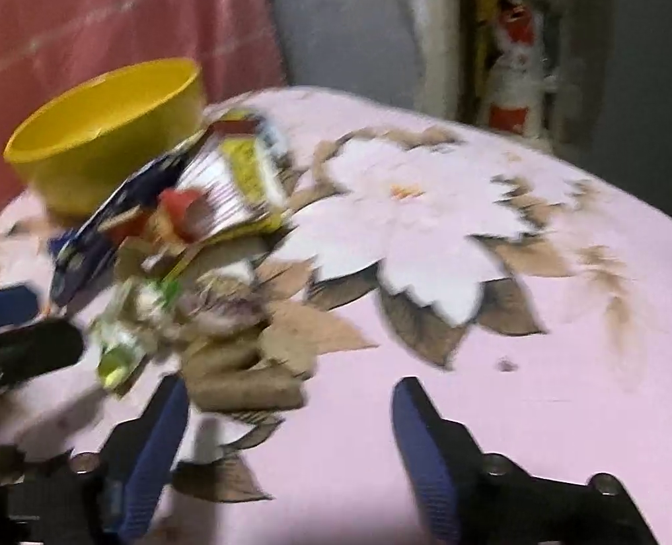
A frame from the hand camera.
The depth of pixel (250,220) is 16.8cm.
The depth of pixel (521,90) is 122.1cm.
The depth of pixel (119,203) is 16.6cm.
The depth of pixel (630,258) is 14.6cm.
